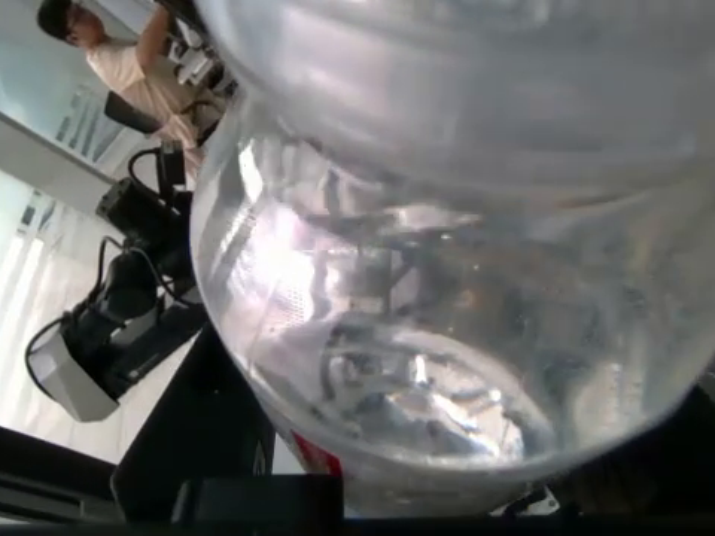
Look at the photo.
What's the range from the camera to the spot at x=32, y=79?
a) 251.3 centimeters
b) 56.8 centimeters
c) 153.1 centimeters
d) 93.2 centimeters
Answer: a
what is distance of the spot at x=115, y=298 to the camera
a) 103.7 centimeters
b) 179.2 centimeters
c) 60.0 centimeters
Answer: c
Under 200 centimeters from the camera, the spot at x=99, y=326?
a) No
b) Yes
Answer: b
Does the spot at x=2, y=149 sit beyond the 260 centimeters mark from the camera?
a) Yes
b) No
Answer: b
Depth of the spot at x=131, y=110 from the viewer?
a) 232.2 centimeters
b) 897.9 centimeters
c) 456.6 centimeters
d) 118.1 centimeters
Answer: a
